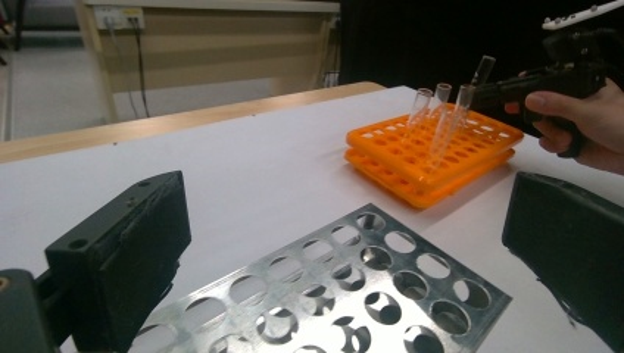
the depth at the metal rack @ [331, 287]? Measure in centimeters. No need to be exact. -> approx. 16 cm
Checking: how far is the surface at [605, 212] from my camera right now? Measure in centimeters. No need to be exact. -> approx. 7 cm
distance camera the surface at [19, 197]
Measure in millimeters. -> approx. 296 mm
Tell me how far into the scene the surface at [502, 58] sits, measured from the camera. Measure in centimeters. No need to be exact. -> approx. 110 cm
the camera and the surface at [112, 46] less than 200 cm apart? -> yep
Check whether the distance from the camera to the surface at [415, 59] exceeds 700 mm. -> yep
